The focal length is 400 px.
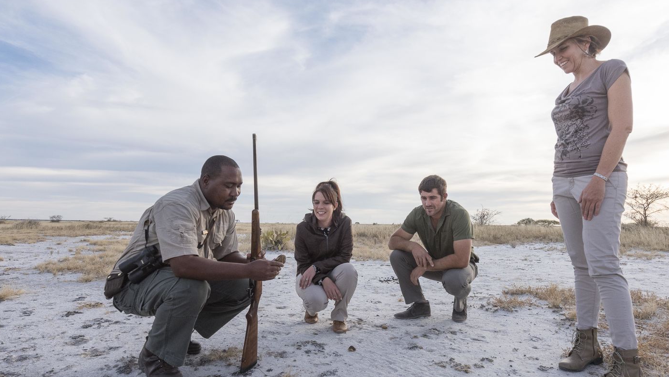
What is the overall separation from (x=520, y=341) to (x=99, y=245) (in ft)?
38.7

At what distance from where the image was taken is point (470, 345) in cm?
348

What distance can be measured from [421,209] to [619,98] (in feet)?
7.12

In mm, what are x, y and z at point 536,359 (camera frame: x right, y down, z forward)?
(1607, 1363, 3124)

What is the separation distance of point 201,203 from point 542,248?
10284 millimetres

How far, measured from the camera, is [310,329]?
4.02 metres

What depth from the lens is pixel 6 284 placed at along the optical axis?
622 cm

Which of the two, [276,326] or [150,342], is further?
[276,326]

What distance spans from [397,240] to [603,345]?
2047mm

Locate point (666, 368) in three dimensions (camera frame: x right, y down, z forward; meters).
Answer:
(2.41, 1.31, 2.83)

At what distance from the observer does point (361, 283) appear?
6577 mm

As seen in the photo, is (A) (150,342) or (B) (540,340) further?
(B) (540,340)

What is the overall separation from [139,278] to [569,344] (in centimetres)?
357

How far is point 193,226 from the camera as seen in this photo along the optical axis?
2.85 meters

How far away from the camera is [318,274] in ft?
13.0

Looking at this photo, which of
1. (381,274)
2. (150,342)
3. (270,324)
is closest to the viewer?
(150,342)

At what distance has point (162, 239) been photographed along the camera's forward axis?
2.74 meters

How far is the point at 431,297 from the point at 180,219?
391cm

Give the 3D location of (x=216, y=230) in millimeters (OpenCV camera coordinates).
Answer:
(-973, 356, 3346)

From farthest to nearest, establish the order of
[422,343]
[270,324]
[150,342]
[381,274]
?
[381,274] → [270,324] → [422,343] → [150,342]

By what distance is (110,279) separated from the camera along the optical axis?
3034 millimetres

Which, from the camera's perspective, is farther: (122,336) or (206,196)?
(122,336)

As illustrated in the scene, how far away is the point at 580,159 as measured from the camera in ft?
9.08
